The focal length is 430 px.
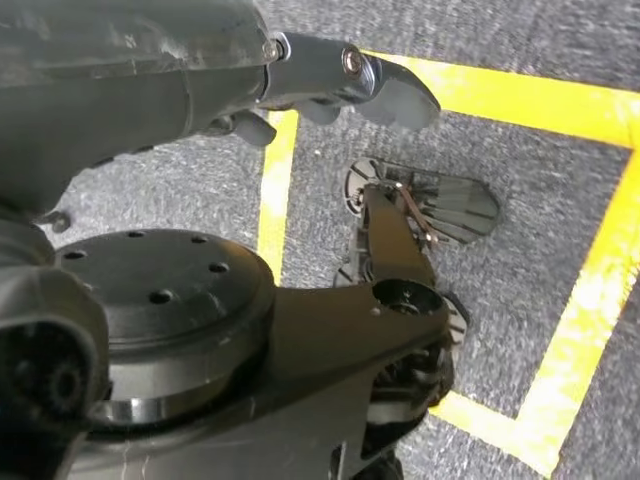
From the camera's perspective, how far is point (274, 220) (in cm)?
75.4

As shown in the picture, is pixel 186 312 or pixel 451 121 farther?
pixel 451 121

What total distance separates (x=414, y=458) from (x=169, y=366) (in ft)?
2.282

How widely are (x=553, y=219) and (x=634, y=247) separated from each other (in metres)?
0.090

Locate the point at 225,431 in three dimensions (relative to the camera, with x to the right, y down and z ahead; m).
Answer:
(-0.035, 0.071, 0.161)

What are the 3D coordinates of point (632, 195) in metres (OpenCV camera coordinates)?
(0.351, -0.050, 0.475)

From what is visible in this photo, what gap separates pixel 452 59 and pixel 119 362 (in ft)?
1.744

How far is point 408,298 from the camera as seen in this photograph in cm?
28.2

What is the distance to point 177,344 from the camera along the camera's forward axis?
143 millimetres

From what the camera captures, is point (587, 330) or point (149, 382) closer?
point (149, 382)

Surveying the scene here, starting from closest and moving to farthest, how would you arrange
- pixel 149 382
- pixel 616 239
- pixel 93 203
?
pixel 149 382
pixel 616 239
pixel 93 203

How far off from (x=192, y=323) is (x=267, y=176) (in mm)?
606

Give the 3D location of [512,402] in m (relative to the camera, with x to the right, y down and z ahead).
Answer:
(0.274, 0.231, 0.607)

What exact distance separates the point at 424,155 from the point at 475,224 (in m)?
0.115

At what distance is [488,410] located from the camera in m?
0.629

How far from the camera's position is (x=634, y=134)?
461 millimetres

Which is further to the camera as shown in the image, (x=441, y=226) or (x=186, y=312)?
(x=441, y=226)

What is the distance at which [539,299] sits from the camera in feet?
1.817

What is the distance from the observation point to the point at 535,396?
0.587m

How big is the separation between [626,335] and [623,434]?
0.449ft

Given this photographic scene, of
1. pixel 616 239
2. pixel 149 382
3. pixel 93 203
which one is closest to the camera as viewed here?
pixel 149 382

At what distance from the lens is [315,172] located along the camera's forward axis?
686 millimetres

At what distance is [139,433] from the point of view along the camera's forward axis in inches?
5.84
